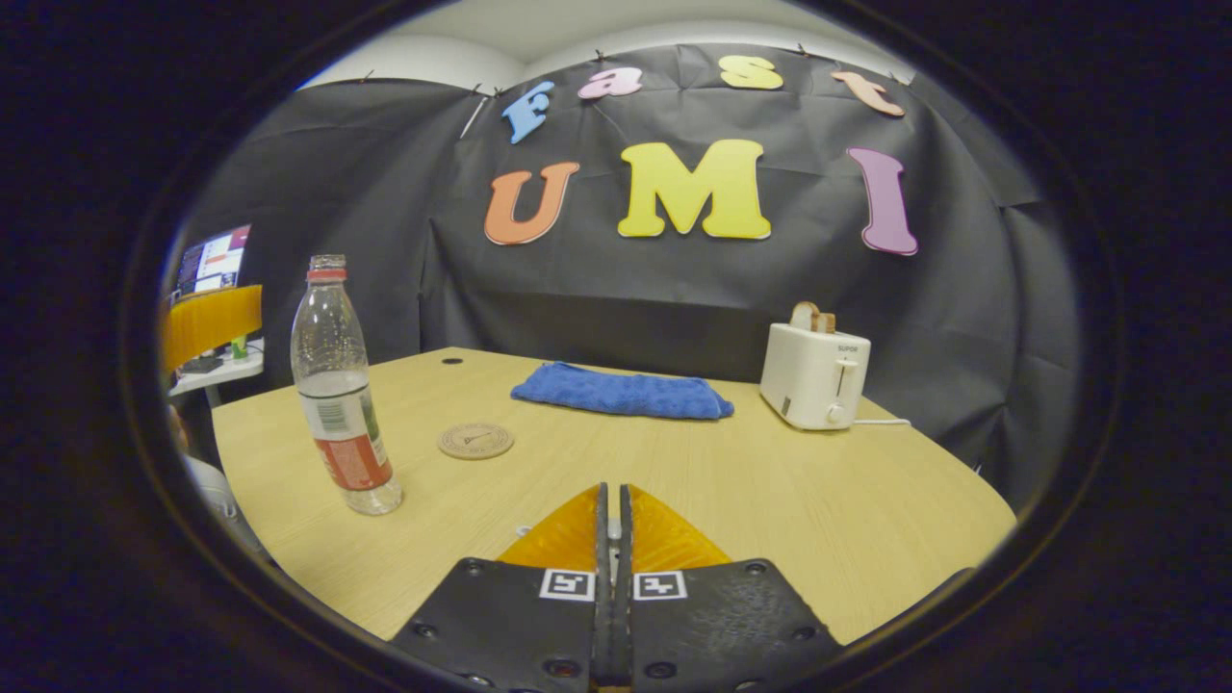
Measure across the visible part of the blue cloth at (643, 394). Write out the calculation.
Real size ≈ 34.8 cm
Opposite edges: (527, 381), (732, 404)
Apparent size = sqrt((732 - 527)^2 + (404 - 381)^2) = 206 px
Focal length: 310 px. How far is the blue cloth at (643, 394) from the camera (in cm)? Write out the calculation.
Distance from the camera = focal length * real size / apparent size = 310 * 34.8 / 206 = 52.4 cm
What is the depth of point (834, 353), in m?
0.35
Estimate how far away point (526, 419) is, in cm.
40.5
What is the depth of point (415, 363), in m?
0.65
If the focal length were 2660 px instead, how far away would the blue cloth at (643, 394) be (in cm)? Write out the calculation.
Distance from the camera = focal length * real size / apparent size = 2660 * 34.8 / 206 = 449.4 cm
